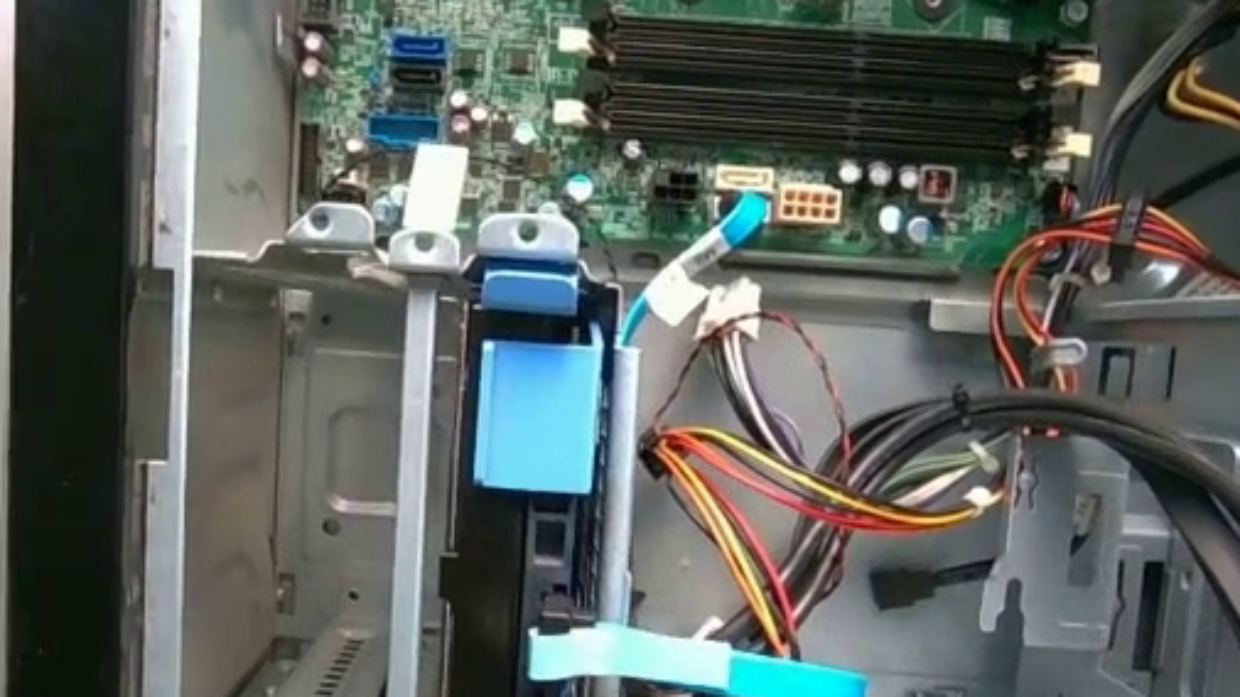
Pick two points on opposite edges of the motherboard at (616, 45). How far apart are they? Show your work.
Real span ≈ 23.4 cm
Opposite edges: (300, 45), (1084, 45)
Apparent span = 1084 − 300 = 784 px
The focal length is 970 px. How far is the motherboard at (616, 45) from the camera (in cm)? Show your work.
Depth = focal length × real span ÷ apparent span = 970 × 23.4 ÷ 784 = 29.0 cm
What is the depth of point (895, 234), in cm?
30.2
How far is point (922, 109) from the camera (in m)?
0.29
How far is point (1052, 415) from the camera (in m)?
0.25
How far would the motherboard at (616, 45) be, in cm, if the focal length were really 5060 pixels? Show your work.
Depth = focal length × real span ÷ apparent span = 5060 × 23.4 ÷ 784 = 151.0 cm
